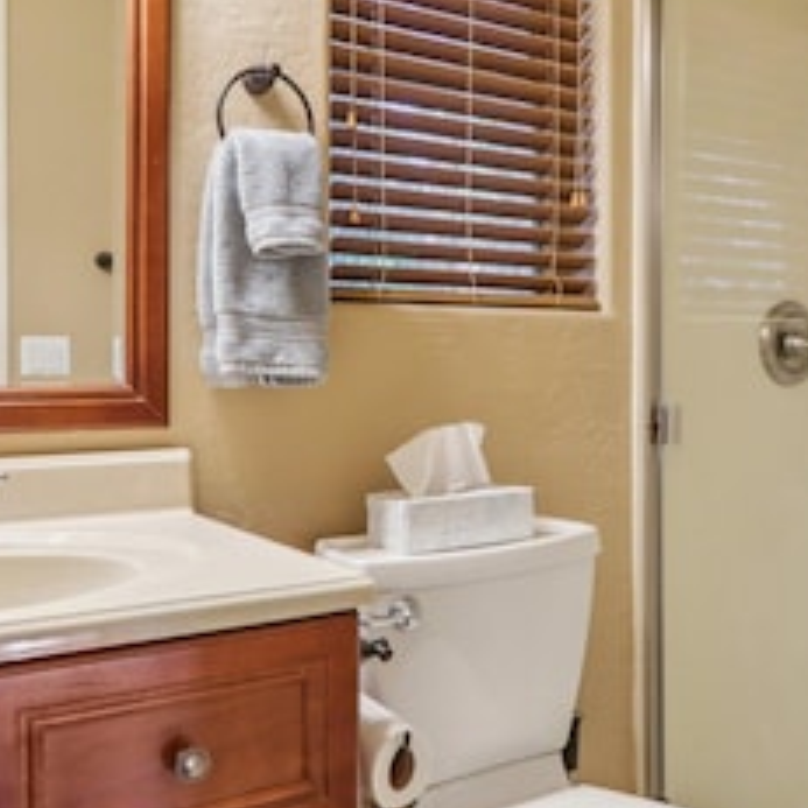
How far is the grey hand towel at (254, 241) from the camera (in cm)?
149.9
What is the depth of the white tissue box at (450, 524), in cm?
159.1
